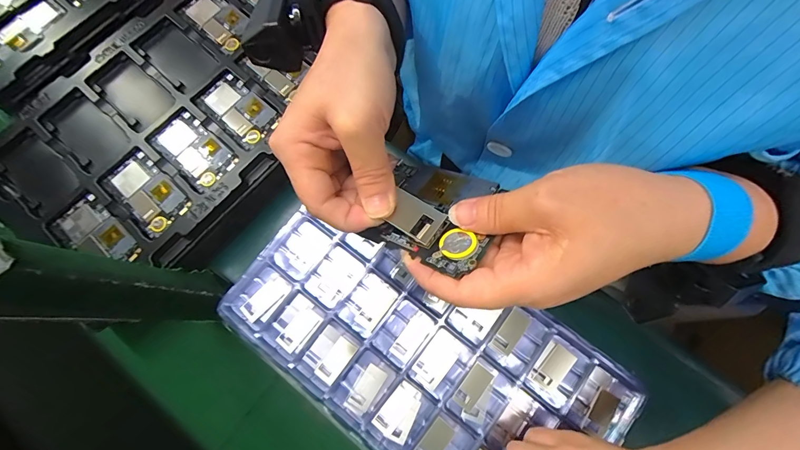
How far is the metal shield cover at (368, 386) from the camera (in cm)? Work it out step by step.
Edge pixels: (378, 367), (351, 411)
True size ≈ 5.2 cm
Size in the image = √((378 - 351)² + (411 - 367)²) = 52 px
Focal length ≈ 370 px
Distance from the camera = focal length × true size / size in the image = 370 × 5.2 / 52 = 37.0 cm
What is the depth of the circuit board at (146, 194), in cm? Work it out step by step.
Edge pixels: (117, 165), (173, 223)
True size ≈ 10.9 cm
Size in the image = √((173 - 117)² + (223 - 165)²) = 81 px
Distance from the camera = focal length × true size / size in the image = 370 × 10.9 / 81 = 49.8 cm
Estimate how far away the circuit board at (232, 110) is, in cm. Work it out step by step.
Edge pixels: (208, 85), (267, 140)
True size ≈ 11.6 cm
Size in the image = √((267 - 208)² + (140 - 85)²) = 81 px
Distance from the camera = focal length × true size / size in the image = 370 × 11.6 / 81 = 53.0 cm
